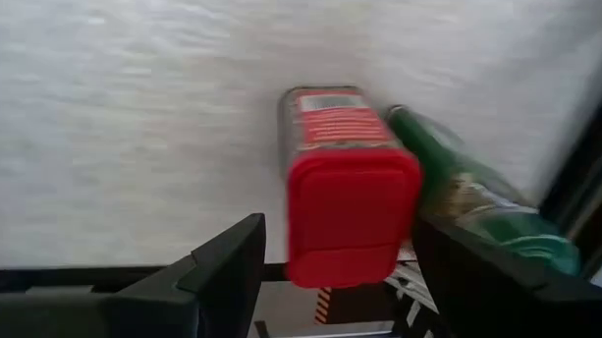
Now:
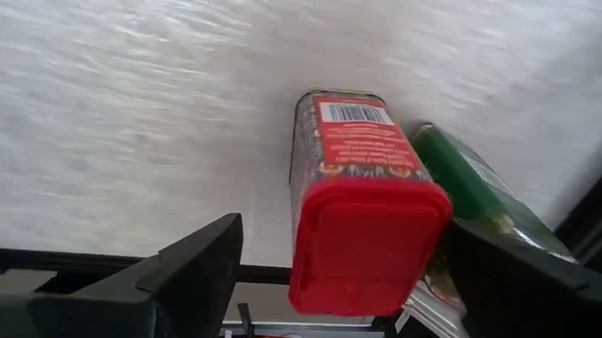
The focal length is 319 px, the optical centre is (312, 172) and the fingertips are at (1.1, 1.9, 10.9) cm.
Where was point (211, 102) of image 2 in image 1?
[202, 109]
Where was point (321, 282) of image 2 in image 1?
[313, 253]
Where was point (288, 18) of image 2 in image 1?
[263, 25]
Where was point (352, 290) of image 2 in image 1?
[341, 258]
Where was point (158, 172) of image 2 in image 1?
[160, 180]
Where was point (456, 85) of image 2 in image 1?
[423, 71]
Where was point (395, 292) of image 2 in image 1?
[383, 256]
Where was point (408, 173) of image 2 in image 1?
[379, 144]
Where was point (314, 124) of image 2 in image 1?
[296, 114]
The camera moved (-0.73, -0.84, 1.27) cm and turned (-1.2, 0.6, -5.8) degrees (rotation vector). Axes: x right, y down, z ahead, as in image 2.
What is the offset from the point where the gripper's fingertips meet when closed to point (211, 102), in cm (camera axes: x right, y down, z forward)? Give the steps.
In image 1: (202, 109)
Lens distortion: small, but the shift is too small to rely on once the turn is undone
Depth ≈ 15.3 cm
Right of the camera = (x − centre x) × depth ÷ focal length = (211 − 312) × 15.3 ÷ 319 = -4.8 cm
Down from the camera = (y − centre y) × depth ÷ focal length = (102 − 172) × 15.3 ÷ 319 = -3.4 cm
Offset = (right, down, depth) − fingertips = (-4.8, -3.4, 15.3) − (1.1, 1.9, 10.9) = (-5.9, -5.3, 4.4) cm
Between the fingers? no
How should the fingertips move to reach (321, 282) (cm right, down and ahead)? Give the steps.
In image 1: (313, 253)
Lens distortion: small
Corrected for the turn = (313, 253) rotated by (1.2, -0.6, 5.8) degrees = (302, 245)
Disparity in y = 245 − 282 = -37 px
Pixels from centre = 245 − 172 = 73 px
Depth = (focal length × move down − pixels from centre × move ahead) ÷ disparity = (319 × (-0.84) − 73 × 1.27) ÷ (-37) = (-267.96 − 92.71) ÷ (-37) = -360.67 ÷ (-37) = 9.7 cm
Right of the camera = (x − centre x) × depth ÷ focal length = (321 − 312) × 9.7 ÷ 319 = 0.3 cm
Down from the camera = (y − centre y) × depth ÷ focal length = (282 − 172) × 9.7 ÷ 319 = 3.3 cm
Offset = (right, down, depth) − fingertips = (0.3, 3.3, 9.7) − (1.1, 1.9, 10.9) = (-0.8, 1.4, -1.2) cm
Between the fingers? maybe
